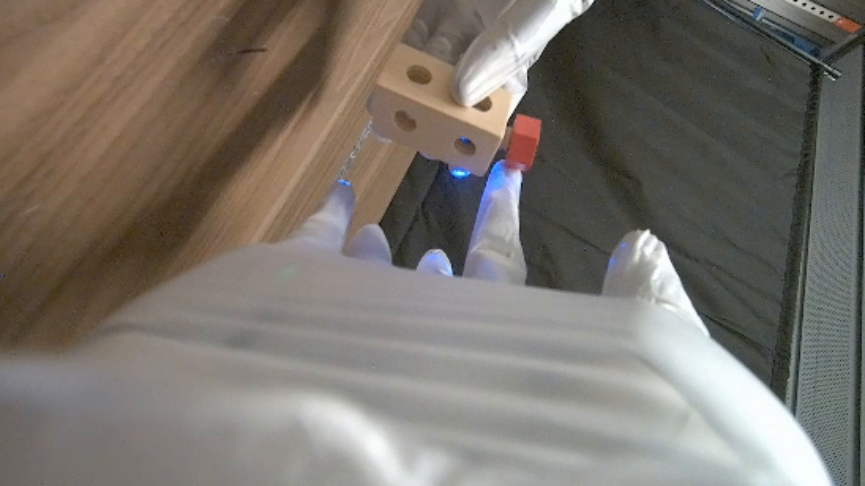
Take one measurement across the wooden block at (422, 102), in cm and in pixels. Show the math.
Physical span ≈ 5.3 cm
Edge pixels: (377, 82), (500, 138)
Span in pixels = √((500 - 377)² + (138 - 82)²) = 135 px
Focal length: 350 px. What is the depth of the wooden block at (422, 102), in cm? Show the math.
Depth = focal length · physical span / span in pixels = 350 · 5.3 / 135 = 13.7 cm
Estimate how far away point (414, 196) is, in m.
0.659
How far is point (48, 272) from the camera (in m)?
0.143
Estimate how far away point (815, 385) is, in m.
1.116
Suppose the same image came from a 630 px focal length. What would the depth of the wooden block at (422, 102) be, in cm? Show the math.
Depth = focal length · physical span / span in pixels = 630 · 5.3 / 135 = 24.7 cm
